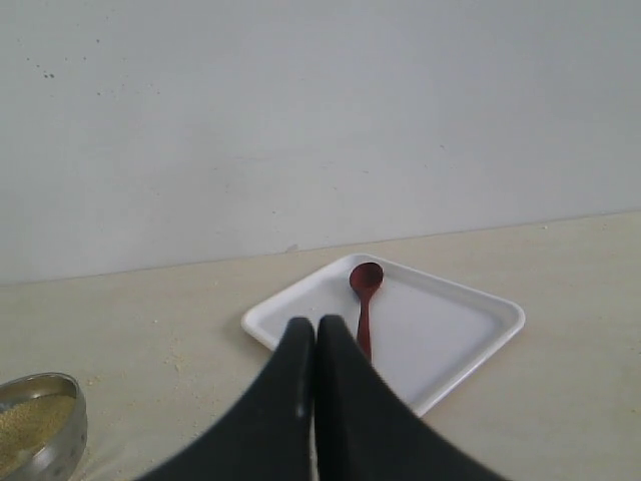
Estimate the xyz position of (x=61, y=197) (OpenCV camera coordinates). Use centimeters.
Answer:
(-39.1, -3.3, 75.9)

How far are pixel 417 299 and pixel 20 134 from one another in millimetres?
606

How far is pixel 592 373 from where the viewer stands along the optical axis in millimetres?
398

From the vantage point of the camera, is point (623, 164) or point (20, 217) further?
point (20, 217)

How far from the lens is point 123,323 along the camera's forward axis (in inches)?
25.34

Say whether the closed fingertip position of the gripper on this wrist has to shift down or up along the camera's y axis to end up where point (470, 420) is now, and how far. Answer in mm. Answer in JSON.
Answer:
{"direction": "down", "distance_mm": 121}

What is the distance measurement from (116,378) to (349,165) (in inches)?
14.81

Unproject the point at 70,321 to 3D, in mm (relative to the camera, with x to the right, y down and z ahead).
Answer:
(-339, 139, 682)

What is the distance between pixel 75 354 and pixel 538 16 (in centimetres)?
66.0

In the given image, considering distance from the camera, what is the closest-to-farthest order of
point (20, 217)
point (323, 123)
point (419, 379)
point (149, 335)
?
point (419, 379)
point (149, 335)
point (323, 123)
point (20, 217)

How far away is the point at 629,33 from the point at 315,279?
1.471ft

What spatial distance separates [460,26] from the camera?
56.8 centimetres

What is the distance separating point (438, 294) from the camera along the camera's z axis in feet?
1.787

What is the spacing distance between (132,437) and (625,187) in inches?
24.29

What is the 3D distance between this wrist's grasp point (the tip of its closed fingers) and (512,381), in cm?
34.3

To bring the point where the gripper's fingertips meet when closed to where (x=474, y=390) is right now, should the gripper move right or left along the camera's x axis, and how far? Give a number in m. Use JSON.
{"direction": "right", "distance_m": 0.128}

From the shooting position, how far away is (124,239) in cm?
77.4

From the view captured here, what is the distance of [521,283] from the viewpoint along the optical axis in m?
0.533

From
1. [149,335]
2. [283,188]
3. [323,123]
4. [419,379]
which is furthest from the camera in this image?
[283,188]

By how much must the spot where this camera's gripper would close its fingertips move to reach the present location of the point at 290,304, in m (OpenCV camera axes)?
(-0.032, 0.070, 0.472)

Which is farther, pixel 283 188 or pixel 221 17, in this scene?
pixel 283 188

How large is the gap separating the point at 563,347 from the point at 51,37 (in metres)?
0.697

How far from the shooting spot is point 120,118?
686 mm

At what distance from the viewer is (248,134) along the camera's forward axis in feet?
2.189

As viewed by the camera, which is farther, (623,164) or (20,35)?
(20,35)

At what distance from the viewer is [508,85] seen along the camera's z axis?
587 mm

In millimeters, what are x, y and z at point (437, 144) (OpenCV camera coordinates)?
(152, -95, 631)
